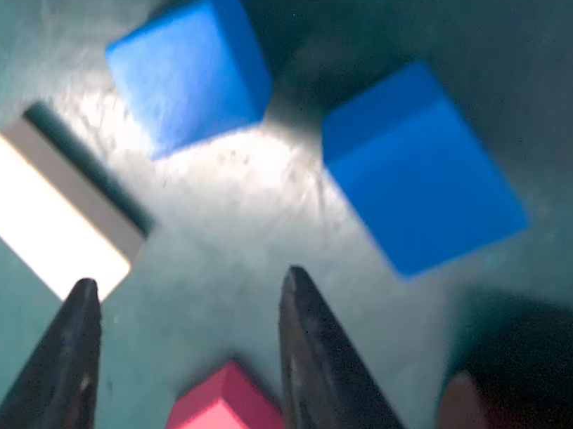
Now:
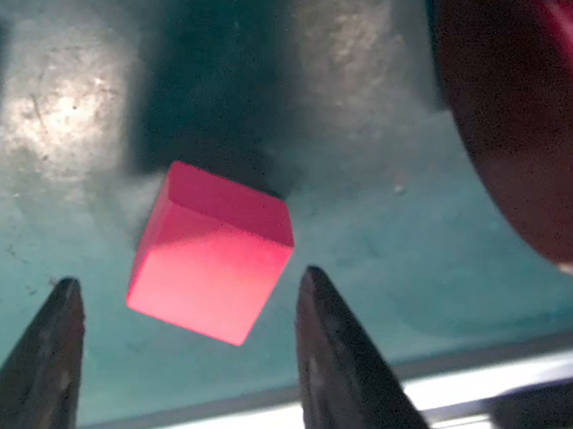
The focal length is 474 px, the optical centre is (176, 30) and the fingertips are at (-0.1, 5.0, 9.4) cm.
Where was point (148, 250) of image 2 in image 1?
[190, 416]
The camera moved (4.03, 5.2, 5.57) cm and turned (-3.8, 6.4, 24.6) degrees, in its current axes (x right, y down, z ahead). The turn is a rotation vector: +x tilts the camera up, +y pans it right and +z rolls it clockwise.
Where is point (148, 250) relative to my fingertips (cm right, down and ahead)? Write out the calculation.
In image 1: (190, 416)
Lens distortion: small, but non-square pixels can throw off triangulation
Estimated depth ~ 10.7 cm
Right of the camera ~ -0.6 cm
Down from the camera ~ 4.7 cm
From the fingertips = (right, down, depth) - fingertips = (-0.6, 4.7, 10.7) - (-0.1, 5.0, 9.4) = (-0.5, -0.3, 1.3) cm
If I closed now, would that point be between the fingertips? maybe
